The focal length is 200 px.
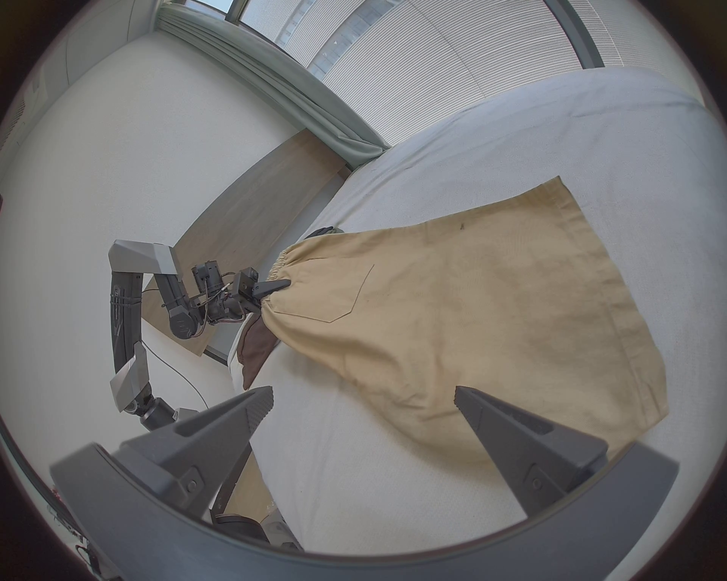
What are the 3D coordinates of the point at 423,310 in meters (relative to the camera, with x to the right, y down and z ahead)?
(0.065, 0.020, 0.205)

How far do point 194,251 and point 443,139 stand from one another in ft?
3.72

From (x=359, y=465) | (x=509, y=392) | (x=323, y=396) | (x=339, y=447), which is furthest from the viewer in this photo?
(x=323, y=396)

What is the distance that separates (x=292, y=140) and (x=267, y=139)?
0.16m

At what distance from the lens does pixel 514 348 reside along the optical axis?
0.13 m

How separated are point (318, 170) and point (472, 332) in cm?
134.3

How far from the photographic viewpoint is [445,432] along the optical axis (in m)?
0.12

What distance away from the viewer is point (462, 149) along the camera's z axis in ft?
1.27

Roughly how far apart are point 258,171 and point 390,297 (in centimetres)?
114.9

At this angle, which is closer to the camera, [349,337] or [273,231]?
[349,337]

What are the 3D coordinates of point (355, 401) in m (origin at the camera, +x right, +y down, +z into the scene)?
(-0.008, 0.126, 0.207)

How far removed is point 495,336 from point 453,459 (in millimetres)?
102

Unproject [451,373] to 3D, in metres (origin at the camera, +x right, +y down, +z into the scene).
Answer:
(0.074, 0.068, 0.148)

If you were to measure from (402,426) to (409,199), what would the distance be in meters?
0.42

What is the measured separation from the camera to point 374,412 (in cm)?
18.3

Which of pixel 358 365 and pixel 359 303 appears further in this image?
pixel 359 303

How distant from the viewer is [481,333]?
0.501 ft

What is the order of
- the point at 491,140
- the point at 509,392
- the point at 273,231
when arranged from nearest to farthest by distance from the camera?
the point at 509,392 < the point at 491,140 < the point at 273,231

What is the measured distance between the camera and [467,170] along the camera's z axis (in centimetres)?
32.4

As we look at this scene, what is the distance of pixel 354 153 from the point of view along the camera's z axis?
3.611 feet

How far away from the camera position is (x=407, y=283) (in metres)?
0.24

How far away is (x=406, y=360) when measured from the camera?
0.580 ft

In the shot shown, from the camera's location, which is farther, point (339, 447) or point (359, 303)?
point (359, 303)
